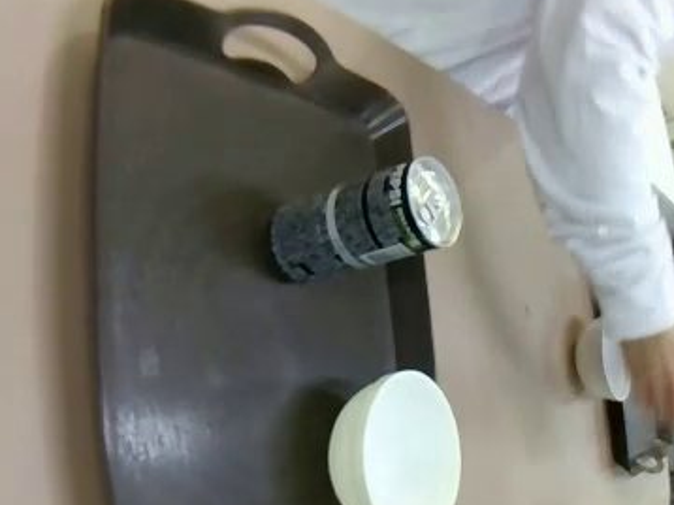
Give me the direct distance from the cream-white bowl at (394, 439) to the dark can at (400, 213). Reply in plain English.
The straight-line distance between the cream-white bowl at (394, 439) and the dark can at (400, 213) is 14.4 cm.
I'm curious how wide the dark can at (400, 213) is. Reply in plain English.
The width across the dark can at (400, 213) works out to 4.9 cm.
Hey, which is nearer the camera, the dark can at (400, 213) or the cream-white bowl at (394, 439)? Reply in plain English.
Comparing the dark can at (400, 213) and the cream-white bowl at (394, 439), the smaller distance from the camera belongs to the dark can.
